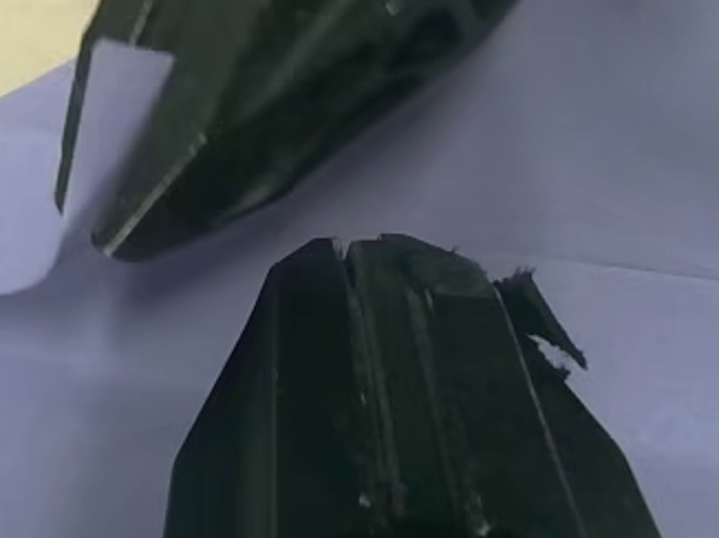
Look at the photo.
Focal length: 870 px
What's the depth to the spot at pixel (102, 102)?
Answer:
0.080 m
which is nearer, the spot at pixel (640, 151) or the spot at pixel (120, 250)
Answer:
The spot at pixel (120, 250)
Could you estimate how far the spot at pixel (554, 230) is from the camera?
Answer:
0.101 m
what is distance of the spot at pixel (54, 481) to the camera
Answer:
0.090 m
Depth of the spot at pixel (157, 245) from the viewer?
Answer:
0.083 m
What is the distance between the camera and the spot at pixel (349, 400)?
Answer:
0.062 m
